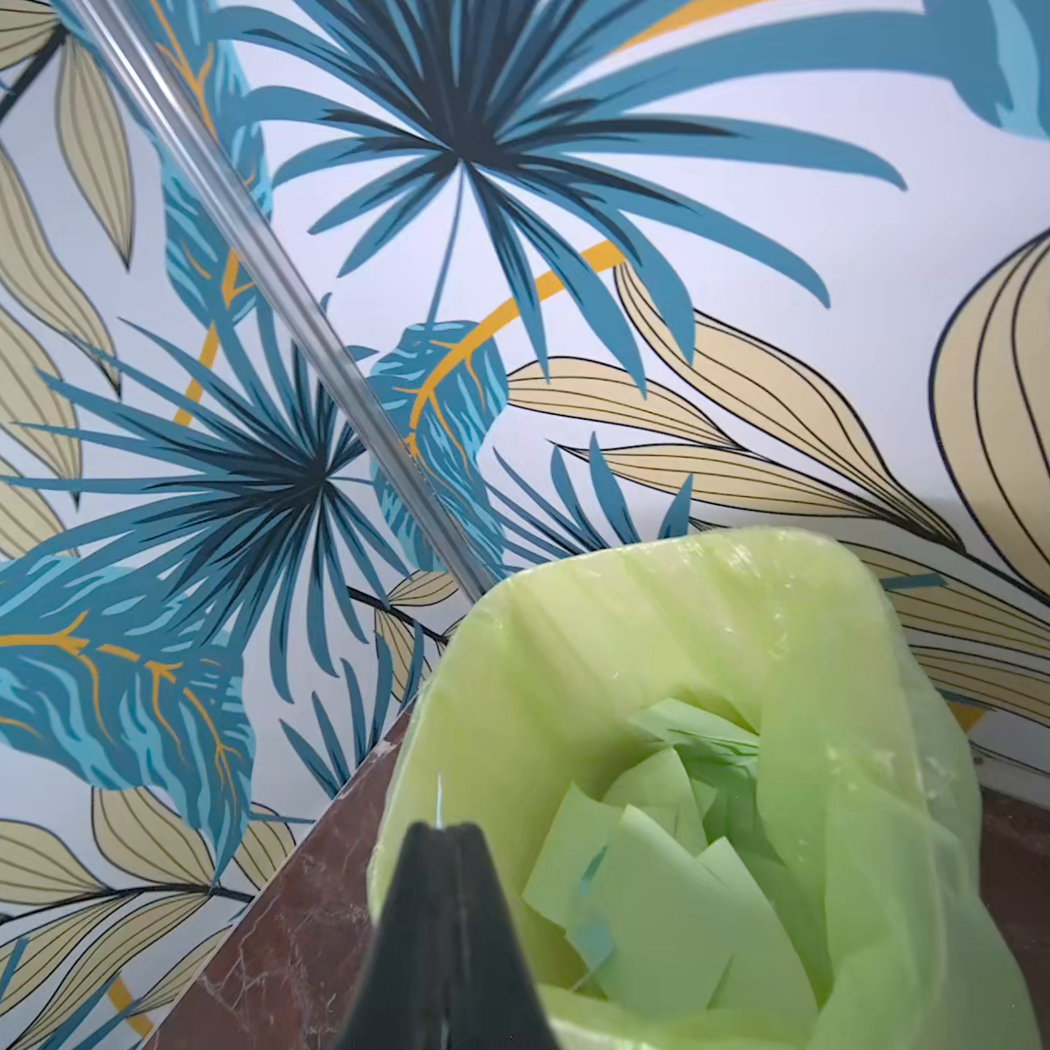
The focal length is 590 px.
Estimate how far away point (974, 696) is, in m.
0.390
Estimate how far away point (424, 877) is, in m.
0.080
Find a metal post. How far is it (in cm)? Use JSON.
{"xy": [118, 34], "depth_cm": 51.3}
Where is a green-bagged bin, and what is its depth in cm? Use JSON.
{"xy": [748, 621], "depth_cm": 30.1}
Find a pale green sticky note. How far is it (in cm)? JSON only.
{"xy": [585, 822], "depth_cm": 35.6}
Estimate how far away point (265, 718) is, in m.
0.683
